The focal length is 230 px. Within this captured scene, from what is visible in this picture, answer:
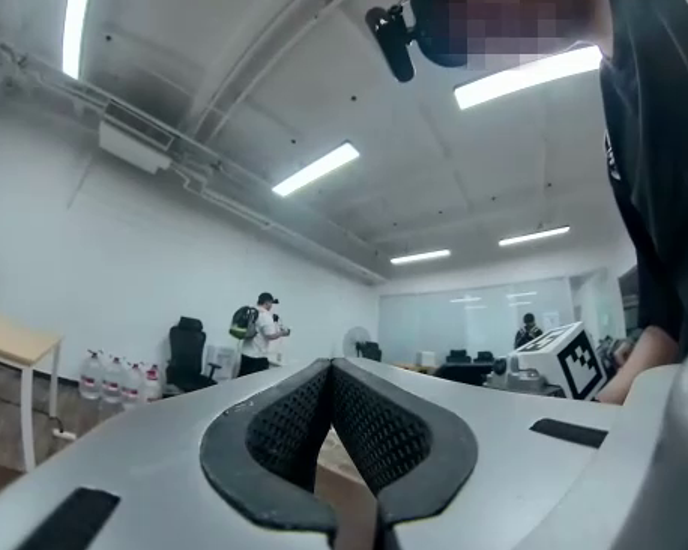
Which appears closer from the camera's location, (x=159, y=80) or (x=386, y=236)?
(x=159, y=80)

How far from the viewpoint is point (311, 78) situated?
1955 mm

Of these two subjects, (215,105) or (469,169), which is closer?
(215,105)

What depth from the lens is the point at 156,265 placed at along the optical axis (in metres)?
2.511

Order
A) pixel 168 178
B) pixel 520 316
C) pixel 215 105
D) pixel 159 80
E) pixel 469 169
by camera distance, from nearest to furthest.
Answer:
pixel 159 80, pixel 215 105, pixel 168 178, pixel 469 169, pixel 520 316

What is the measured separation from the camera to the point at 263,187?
352.5cm

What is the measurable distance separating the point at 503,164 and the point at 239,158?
436.0cm

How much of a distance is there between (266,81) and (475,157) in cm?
315.9

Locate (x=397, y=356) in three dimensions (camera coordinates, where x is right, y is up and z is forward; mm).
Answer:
(1332, -2050, 5541)

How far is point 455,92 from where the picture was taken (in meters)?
1.292

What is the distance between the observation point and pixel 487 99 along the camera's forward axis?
1.282 m

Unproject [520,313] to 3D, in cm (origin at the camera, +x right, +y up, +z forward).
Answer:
(377.3, -89.7, 426.3)

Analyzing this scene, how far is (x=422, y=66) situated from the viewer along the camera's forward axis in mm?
1765

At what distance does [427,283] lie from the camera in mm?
5735

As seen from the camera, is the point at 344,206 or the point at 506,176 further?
the point at 344,206

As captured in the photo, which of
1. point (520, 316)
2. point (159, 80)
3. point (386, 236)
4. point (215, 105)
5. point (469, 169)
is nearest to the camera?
point (159, 80)

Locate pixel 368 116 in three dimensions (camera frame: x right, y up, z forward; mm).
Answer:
(348, 2008, 2477)

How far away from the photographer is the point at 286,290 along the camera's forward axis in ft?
13.821

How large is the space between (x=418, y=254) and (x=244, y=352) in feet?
12.161

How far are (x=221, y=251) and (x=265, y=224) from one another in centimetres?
83.4

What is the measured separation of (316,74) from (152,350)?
155.09 inches

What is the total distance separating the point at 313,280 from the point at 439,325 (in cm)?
313.2

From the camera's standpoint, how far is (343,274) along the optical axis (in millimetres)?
5607
